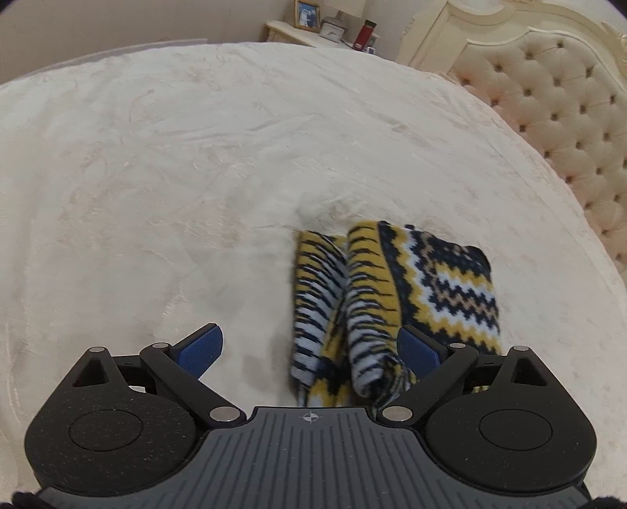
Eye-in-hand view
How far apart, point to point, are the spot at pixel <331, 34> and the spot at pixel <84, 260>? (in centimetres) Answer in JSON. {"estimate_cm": 132.9}
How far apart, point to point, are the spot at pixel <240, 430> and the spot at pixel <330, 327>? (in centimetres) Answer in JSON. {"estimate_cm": 17.4}
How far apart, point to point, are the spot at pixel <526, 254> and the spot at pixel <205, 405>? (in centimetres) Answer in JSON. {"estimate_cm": 59.9}
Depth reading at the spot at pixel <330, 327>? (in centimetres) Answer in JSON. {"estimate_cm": 22.7}
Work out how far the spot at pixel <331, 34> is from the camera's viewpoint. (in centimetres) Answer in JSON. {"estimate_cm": 100.2}
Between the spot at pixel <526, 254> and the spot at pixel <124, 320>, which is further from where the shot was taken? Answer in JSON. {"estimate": "spot at pixel <526, 254>"}
